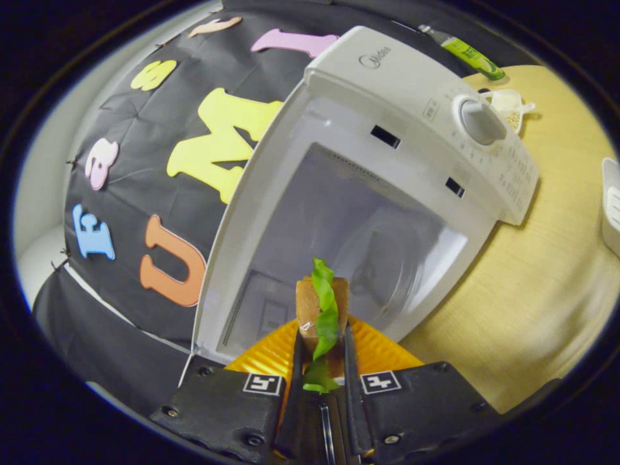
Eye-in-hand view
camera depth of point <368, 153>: 130 millimetres
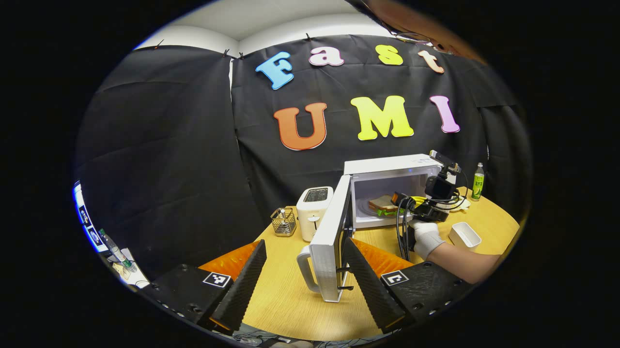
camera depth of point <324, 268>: 163 millimetres
